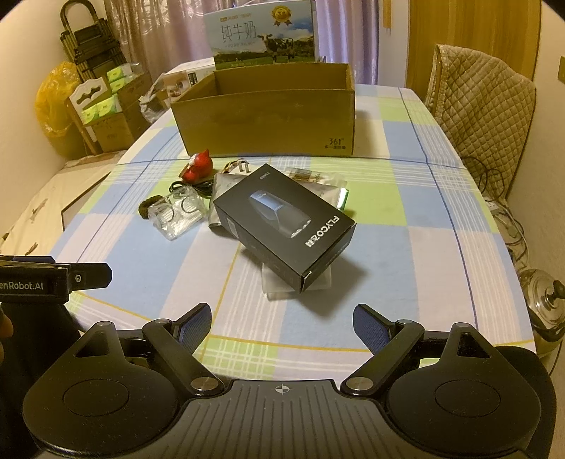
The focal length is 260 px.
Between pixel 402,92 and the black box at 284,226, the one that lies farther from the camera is pixel 402,92.
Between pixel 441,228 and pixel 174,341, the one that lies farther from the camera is pixel 441,228.
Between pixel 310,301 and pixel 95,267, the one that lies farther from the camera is pixel 310,301.
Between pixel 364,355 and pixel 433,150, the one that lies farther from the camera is pixel 433,150.
